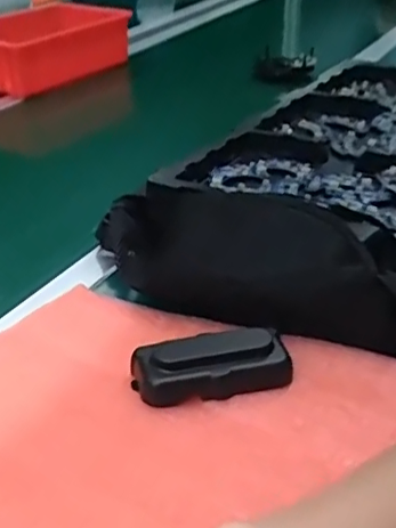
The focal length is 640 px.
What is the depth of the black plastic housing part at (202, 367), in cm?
44.3
